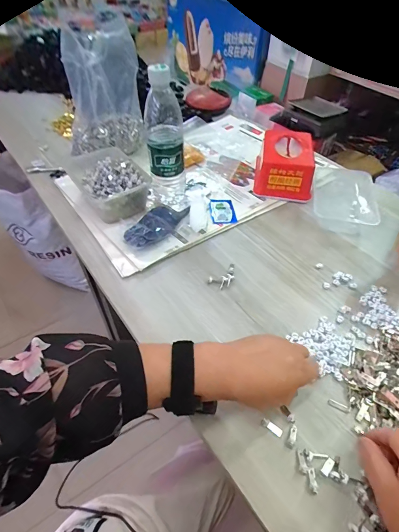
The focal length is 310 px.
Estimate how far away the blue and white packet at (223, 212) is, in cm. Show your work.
Opposite edges: (209, 212), (235, 212)
True size ~ 4.8 cm
Apparent size = 235 - 209 = 26 px
Distance from the camera = focal length * true size / apparent size = 310 * 4.8 / 26 = 57.2 cm
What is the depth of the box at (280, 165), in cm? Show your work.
Opposite edges: (282, 127), (282, 200)
True size ~ 14.8 cm
Apparent size = 200 - 127 = 73 px
Distance from the camera = focal length * true size / apparent size = 310 * 14.8 / 73 = 62.8 cm
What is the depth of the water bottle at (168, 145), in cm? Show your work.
Opposite edges: (162, 63), (171, 208)
True size ~ 24.0 cm
Apparent size = sqrt((171 - 162)**2 + (208 - 63)**2) = 145 px
Distance from the camera = focal length * true size / apparent size = 310 * 24.0 / 145 = 51.3 cm
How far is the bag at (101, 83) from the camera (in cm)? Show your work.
Opposite edges: (109, 10), (124, 153)
True size ~ 27.4 cm
Apparent size = sqrt((124 - 109)**2 + (153 - 10)**2) = 144 px
Distance from the camera = focal length * true size / apparent size = 310 * 27.4 / 144 = 59.0 cm
